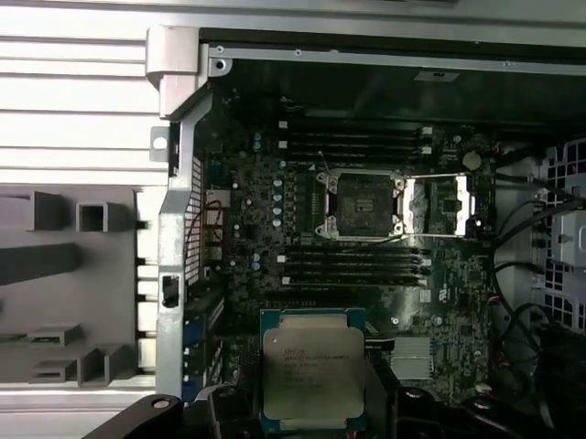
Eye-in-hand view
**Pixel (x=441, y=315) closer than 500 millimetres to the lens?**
yes

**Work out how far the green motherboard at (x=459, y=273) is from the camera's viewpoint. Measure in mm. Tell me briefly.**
Maybe 388 millimetres.

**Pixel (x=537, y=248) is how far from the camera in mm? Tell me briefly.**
Looks like 408 millimetres.

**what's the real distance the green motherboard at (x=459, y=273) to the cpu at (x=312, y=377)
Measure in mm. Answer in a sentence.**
The distance is about 292 millimetres.

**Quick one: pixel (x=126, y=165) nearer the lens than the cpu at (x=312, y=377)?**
no

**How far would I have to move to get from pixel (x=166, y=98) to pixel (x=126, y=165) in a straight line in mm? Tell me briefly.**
About 192 millimetres, straight-line.

